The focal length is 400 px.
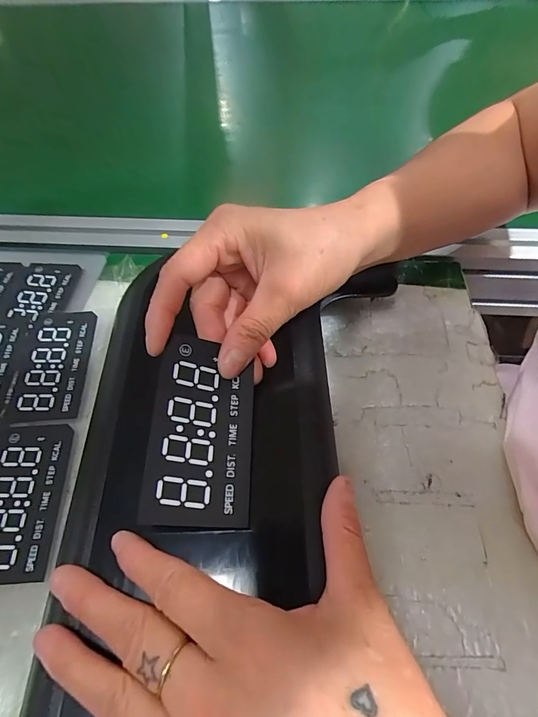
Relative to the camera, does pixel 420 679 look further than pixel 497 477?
No

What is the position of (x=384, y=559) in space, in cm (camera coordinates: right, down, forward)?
(6.5, 11.3, 22.4)

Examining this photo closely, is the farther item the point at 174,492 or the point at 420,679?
the point at 174,492

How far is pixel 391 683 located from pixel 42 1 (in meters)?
1.091

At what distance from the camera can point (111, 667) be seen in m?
0.148

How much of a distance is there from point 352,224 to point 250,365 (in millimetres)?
96

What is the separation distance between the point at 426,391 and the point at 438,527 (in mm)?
86

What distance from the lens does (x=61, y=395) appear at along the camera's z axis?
27.8 centimetres

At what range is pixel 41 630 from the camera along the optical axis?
16.2cm

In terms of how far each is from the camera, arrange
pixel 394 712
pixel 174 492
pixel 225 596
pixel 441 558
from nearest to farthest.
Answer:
1. pixel 394 712
2. pixel 225 596
3. pixel 174 492
4. pixel 441 558

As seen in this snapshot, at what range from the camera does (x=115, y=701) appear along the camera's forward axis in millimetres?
139

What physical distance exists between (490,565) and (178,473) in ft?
0.581

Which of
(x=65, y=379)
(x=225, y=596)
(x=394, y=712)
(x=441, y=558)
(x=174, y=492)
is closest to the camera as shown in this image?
(x=394, y=712)

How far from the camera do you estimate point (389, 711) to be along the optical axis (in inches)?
4.92

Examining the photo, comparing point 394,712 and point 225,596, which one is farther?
point 225,596

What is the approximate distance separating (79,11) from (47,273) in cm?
73.6

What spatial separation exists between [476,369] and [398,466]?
100mm

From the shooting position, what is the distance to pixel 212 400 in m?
0.207

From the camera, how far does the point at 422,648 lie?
20.2 centimetres

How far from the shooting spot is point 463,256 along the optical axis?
36.0cm

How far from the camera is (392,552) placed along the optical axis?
0.741ft

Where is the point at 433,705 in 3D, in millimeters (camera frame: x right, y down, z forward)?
(53, 112, 129)

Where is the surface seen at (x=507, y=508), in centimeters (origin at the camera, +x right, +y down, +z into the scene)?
(14.0, 8.8, 23.4)
